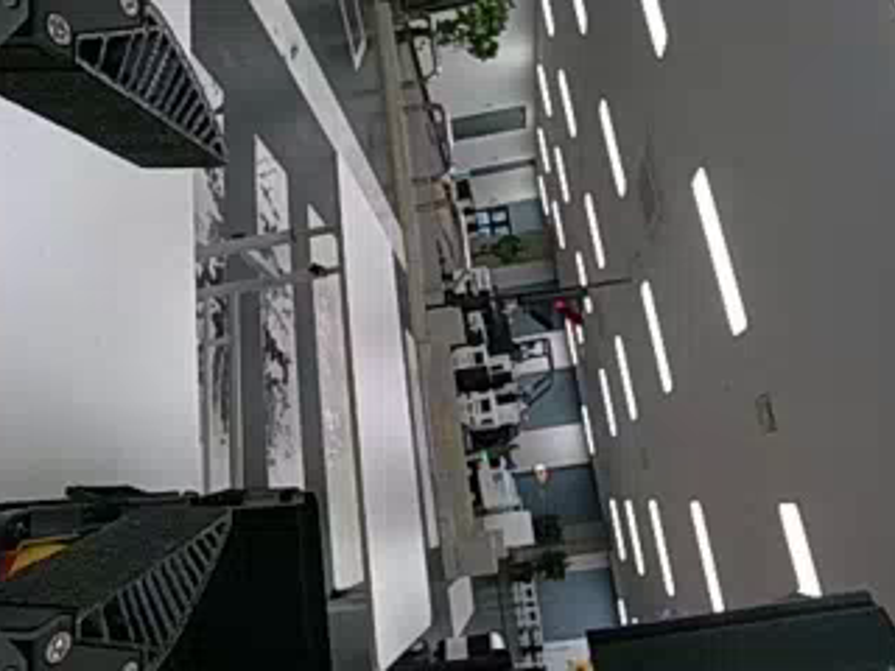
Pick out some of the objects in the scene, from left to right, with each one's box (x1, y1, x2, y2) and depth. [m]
- ceiling light: [640, 282, 674, 394]; 6.392 m
- ceiling light: [691, 500, 724, 612]; 5.972 m
- ceiling light: [694, 168, 747, 336]; 4.545 m
- ceiling light: [780, 503, 822, 598]; 3.732 m

